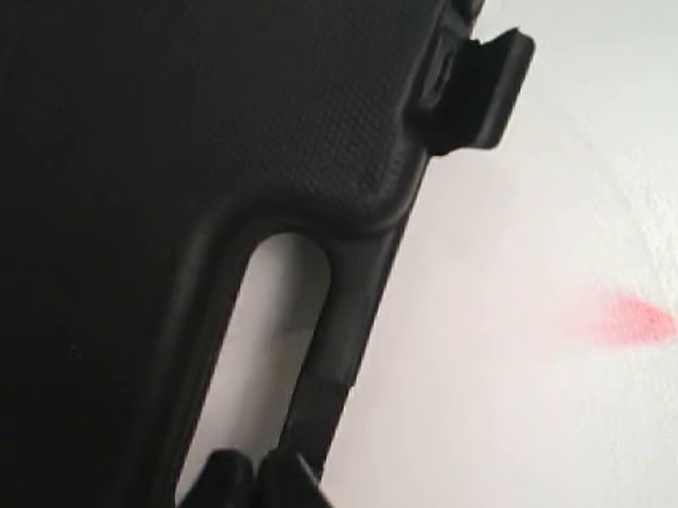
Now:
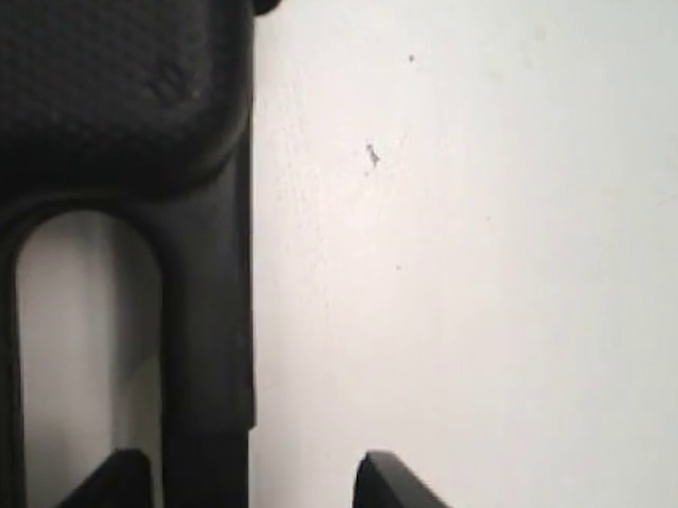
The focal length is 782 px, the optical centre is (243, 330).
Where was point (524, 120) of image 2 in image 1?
out of view
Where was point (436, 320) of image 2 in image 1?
out of view
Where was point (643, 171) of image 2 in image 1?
out of view
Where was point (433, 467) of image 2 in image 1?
out of view
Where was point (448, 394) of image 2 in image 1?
out of view
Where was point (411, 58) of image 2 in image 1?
out of view
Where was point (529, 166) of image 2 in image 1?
out of view
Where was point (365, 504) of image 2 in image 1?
on the gripper
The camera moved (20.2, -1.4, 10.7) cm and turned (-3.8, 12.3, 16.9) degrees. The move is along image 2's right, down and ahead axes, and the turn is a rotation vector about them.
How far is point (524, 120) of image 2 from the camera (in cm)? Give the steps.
In image 1: out of view, so can't triangulate
Depth by eye ≈ 15.5 cm
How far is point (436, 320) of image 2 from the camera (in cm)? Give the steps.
In image 1: out of view, so can't triangulate
Depth by eye ≈ 15.9 cm
